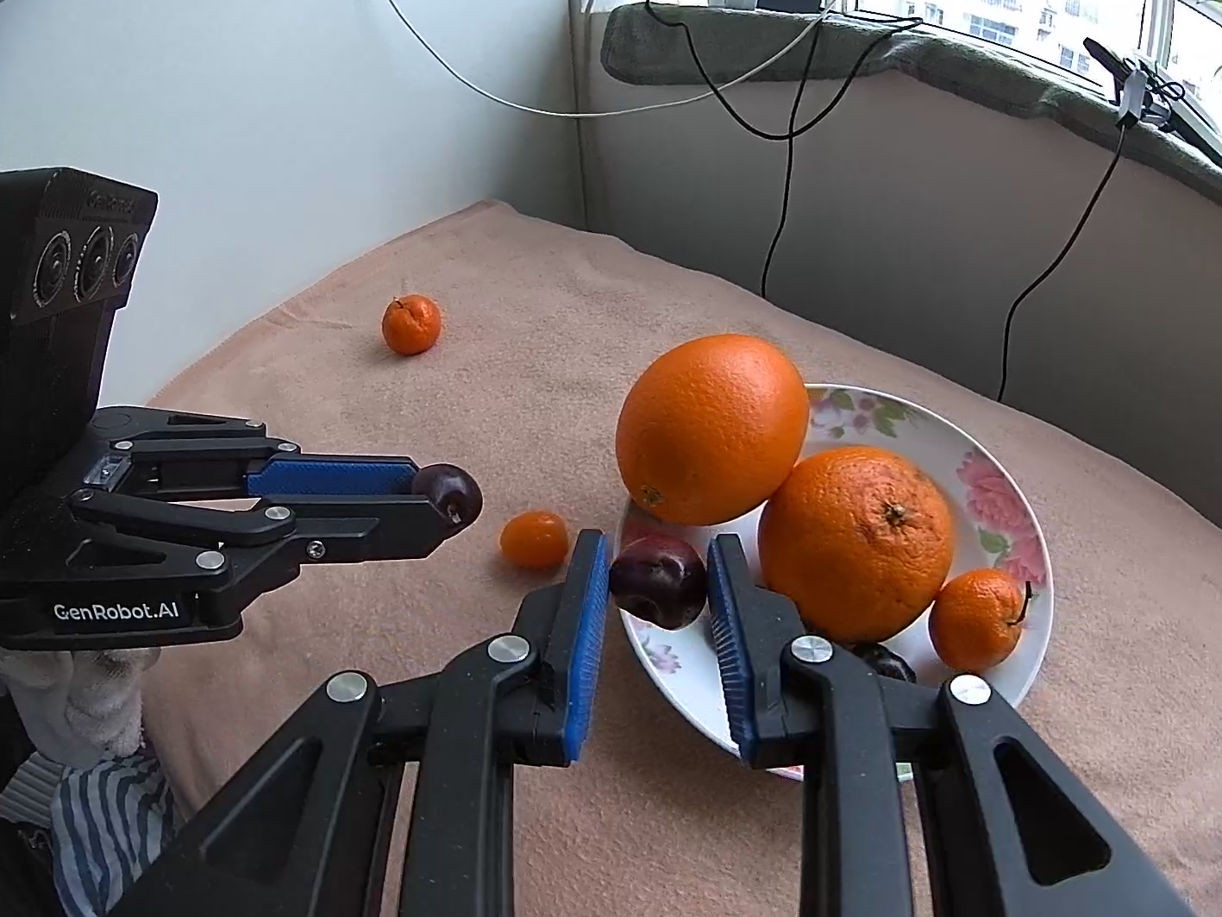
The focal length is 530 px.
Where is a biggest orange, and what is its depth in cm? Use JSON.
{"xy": [713, 423], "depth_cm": 16.6}
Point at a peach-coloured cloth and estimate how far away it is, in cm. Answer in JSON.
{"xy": [655, 856], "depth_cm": 13.1}
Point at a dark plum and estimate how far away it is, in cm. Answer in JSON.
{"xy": [655, 575], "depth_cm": 11.6}
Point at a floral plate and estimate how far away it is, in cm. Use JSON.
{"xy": [995, 524], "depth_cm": 19.5}
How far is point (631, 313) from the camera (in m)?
0.347
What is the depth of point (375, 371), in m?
0.318
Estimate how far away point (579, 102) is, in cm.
53.3
